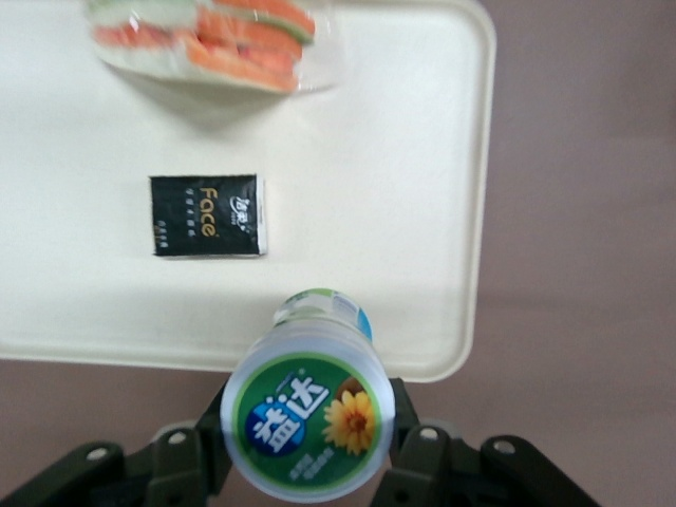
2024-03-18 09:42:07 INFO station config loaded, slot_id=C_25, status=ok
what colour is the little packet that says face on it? it's black, with gold and white lettering.
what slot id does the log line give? the slot id is C_25.
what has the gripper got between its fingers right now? it's holding a white plastic bottle with a round green label on its lid.
farther from camera: the tray at pixel column 423, row 157 or the green gum at pixel column 306, row 423? Use a full sentence. Depth comparison of the tray at pixel column 423, row 157 and the green gum at pixel column 306, row 423: the farther is the tray.
What is the distance between the camera and the surface at column 106, row 358? Use a full sentence. Relative to the camera, the surface at column 106, row 358 sits at a depth of 0.317 metres.
The green gum at pixel column 306, row 423 from the tray at pixel column 423, row 157, distance? Reply in plain English. Straight-line distance, the green gum at pixel column 306, row 423 to the tray at pixel column 423, row 157: 0.221 metres.
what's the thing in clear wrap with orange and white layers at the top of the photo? a wrapped sandwich, maybe a toy one
